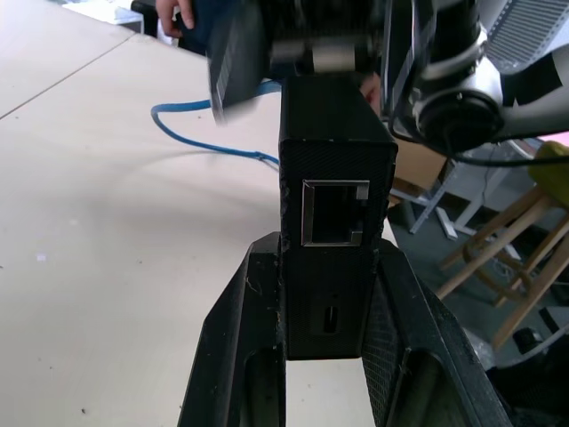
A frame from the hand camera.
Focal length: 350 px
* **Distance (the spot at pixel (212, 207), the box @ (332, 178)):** 23.9cm
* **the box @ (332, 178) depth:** 7.0cm
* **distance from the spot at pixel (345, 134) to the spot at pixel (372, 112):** 1.6cm
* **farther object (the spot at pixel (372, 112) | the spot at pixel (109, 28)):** The spot at pixel (109, 28)
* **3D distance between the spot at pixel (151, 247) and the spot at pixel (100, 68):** 28.7cm
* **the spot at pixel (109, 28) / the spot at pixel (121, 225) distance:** 42.2cm
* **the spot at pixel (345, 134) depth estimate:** 7.0cm
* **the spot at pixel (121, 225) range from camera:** 24.9cm
